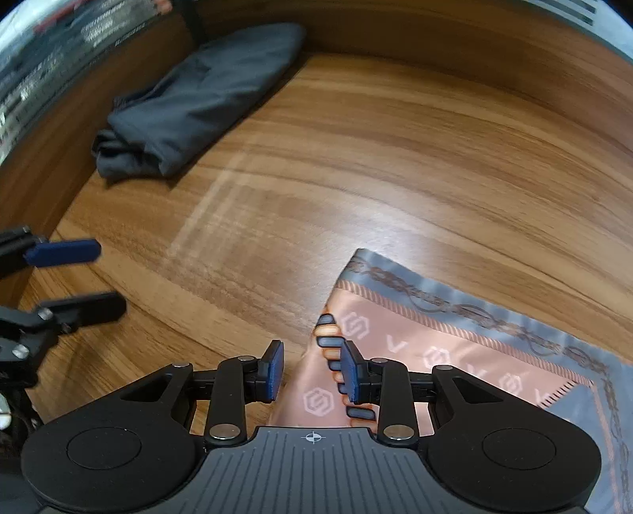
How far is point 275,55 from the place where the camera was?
0.324m

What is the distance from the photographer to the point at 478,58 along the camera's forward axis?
0.270m

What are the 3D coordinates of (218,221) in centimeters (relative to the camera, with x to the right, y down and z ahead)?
(-8.5, -4.6, 25.5)

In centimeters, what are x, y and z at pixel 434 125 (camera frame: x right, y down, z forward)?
(12.7, -15.4, 26.7)

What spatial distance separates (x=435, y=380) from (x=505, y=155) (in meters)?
0.267

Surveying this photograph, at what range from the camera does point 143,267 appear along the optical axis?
0.250 m

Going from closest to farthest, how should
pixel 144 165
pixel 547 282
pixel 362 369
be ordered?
pixel 362 369, pixel 547 282, pixel 144 165

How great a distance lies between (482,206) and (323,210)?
13.6cm

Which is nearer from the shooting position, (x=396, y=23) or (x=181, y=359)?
(x=181, y=359)

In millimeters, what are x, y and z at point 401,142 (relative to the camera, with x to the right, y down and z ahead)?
(86, -127, 262)

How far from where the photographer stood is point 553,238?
194mm

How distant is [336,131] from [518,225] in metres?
0.198

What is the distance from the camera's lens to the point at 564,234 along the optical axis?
193 mm

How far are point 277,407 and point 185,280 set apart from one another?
132 mm

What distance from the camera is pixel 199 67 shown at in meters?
0.344

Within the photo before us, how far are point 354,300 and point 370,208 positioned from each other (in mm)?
80

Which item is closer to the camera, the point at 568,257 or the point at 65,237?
the point at 568,257

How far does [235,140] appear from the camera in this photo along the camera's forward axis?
0.305 metres

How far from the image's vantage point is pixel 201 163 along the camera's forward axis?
11.73 inches

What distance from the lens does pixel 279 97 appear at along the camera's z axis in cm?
33.1

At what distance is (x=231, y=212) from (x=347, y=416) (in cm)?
19.3

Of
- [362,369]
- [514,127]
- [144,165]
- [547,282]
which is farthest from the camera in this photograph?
[144,165]

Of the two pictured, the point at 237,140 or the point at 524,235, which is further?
the point at 237,140
